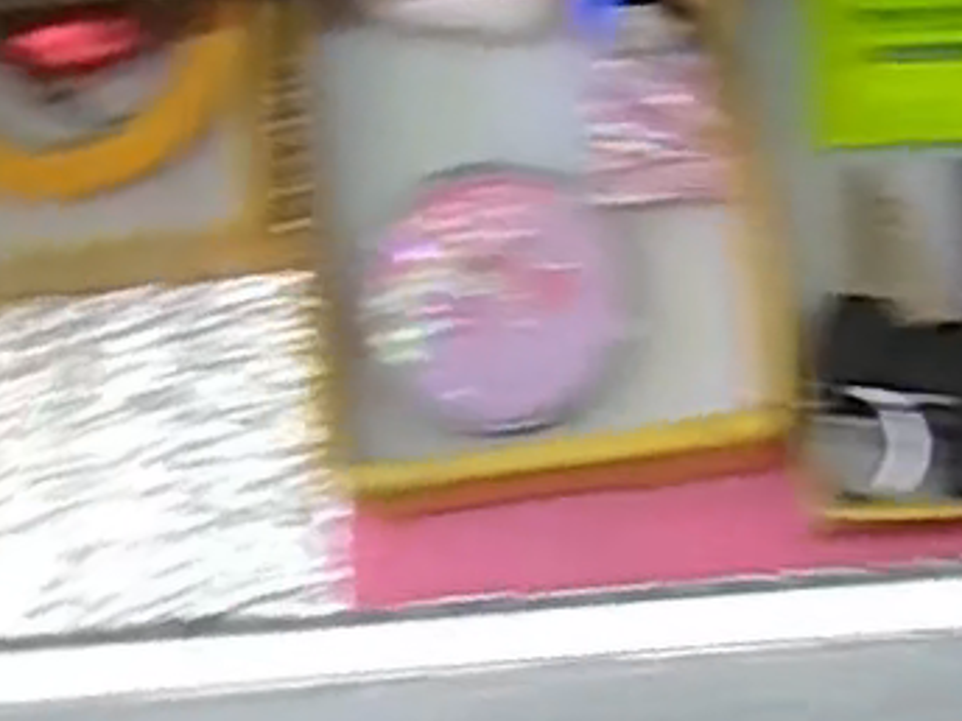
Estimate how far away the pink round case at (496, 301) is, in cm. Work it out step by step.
Edge pixels: (494, 164), (494, 438)
Physical size ≈ 7.2 cm
Apparent size = 438 - 164 = 274 px
Focal length ≈ 1700 px
Depth = focal length · physical size / apparent size = 1700 · 7.2 / 274 = 44.7 cm
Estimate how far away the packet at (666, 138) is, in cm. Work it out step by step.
Edge pixels: (651, 51), (651, 205)
Physical size ≈ 4.2 cm
Apparent size = 205 - 51 = 154 px
Depth = focal length · physical size / apparent size = 1700 · 4.2 / 154 = 46.4 cm
